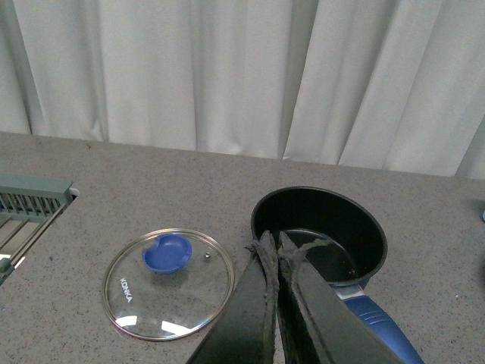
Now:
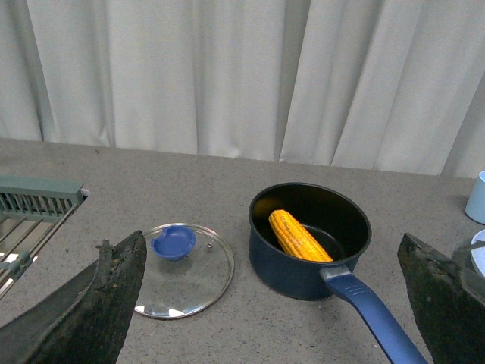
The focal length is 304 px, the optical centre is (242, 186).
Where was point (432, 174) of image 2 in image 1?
[446, 175]
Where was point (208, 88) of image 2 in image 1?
[208, 80]
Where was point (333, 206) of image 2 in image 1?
[342, 213]
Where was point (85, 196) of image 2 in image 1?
[74, 196]
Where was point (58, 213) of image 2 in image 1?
[46, 213]
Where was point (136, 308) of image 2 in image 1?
[125, 327]
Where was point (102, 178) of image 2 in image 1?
[93, 176]
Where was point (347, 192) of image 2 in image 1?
[355, 194]
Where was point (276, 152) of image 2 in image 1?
[279, 150]
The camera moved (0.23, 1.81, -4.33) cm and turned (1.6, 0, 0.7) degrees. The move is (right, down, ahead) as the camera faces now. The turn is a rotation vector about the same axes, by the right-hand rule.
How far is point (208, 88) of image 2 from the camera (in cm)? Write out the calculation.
Same point in image 1: (208, 80)
Lens distortion: small
Corrected for the turn = (208, 80) rotated by (-1.6, 0, -0.7) degrees = (207, 90)
Shift in y = 90 - 88 = 2 px, too small to triangulate
Depth by eye ~ 65.4 cm
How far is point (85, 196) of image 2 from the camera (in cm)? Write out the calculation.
Same point in image 1: (74, 196)
Lens distortion: small
Corrected for the turn = (74, 196) rotated by (-1.6, 0, -0.7) degrees = (74, 207)
Shift in x = 74 - 85 = -11 px
Pixels from centre = 74 - 242 = -168 px
Depth = (focal length * move right - pixels from centre * move ahead) / shift = (304 * 0.23 - (-168) * (-4.33)) / (-11) = (69.92 - 727.44) / (-11) = -657.52 / (-11) = 59.8 cm
